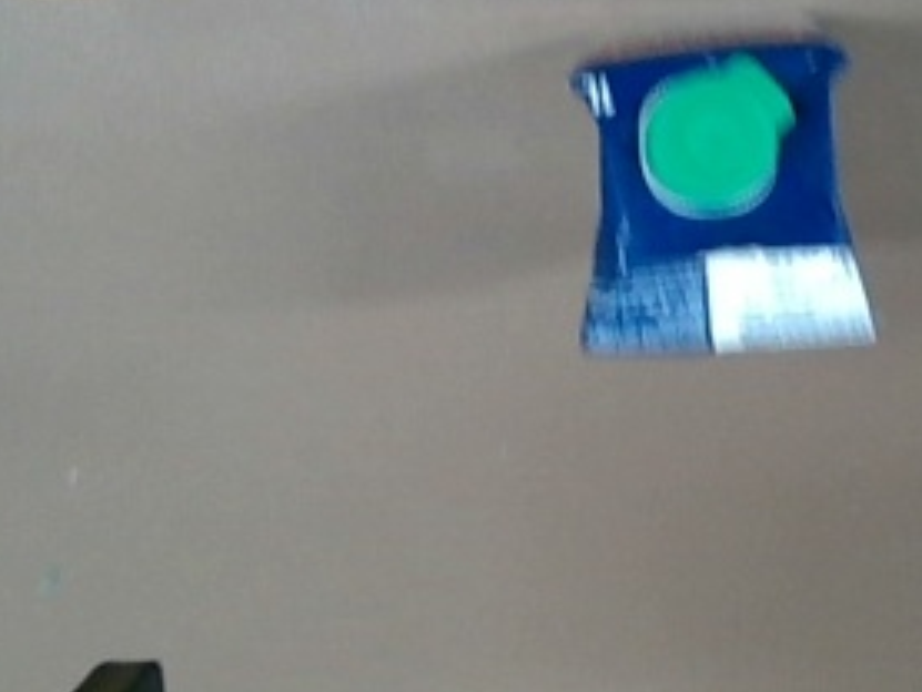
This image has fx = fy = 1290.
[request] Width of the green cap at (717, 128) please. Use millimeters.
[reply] Approx. 38 mm
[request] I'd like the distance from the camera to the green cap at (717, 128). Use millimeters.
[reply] Approx. 305 mm
